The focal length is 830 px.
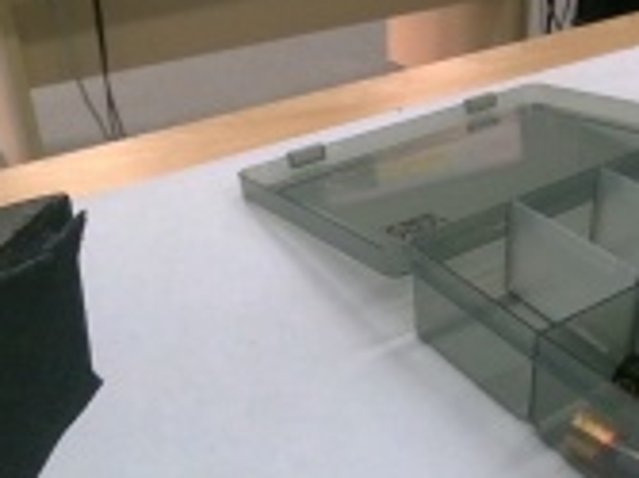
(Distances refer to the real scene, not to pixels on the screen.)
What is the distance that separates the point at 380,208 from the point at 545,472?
0.183 meters

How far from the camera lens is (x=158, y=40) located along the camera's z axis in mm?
1680

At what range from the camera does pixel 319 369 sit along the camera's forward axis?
0.303 meters

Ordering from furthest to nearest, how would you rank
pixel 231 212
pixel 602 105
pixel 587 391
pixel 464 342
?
pixel 602 105
pixel 231 212
pixel 464 342
pixel 587 391

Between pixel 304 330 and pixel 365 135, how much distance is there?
6.44 inches

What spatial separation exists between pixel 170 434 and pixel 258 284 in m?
0.089

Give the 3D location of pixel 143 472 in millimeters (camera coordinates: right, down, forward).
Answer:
(-54, 73, 266)

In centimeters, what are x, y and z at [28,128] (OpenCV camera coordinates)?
(-57.2, -22.1, 168.8)

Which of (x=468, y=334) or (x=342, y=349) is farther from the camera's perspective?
(x=342, y=349)

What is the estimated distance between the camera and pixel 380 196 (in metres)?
0.420

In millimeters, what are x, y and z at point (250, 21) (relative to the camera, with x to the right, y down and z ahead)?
(-140, -455, 1736)

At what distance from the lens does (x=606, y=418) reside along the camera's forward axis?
22.8 centimetres

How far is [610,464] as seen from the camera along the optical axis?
0.236 m

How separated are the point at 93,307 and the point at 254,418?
99 mm

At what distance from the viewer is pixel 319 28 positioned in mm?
1804

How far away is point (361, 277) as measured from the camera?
351mm

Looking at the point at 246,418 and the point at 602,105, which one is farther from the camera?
the point at 602,105

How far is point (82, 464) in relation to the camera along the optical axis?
271mm

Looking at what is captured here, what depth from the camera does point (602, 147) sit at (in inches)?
17.88

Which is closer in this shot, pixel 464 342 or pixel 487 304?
pixel 487 304

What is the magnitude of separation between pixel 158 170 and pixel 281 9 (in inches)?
52.30

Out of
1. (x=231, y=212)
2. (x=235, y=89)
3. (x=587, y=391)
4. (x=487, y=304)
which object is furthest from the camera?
(x=235, y=89)

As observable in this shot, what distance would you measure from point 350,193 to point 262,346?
0.130m
